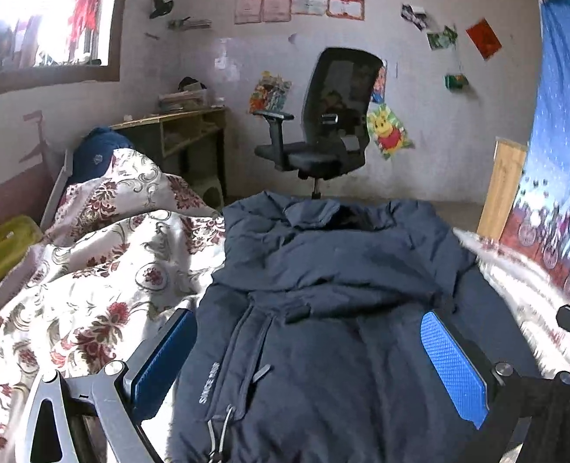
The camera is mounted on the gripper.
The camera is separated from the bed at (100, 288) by 0.35 meters.
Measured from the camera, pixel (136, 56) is 1.03 meters away.
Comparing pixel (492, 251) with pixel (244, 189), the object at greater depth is pixel (244, 189).
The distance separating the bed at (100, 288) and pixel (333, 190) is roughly 1.88 meters.
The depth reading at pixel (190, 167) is 1.94 meters.
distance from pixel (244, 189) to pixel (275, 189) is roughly 0.24 meters
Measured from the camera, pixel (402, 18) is 1.37 meters away.
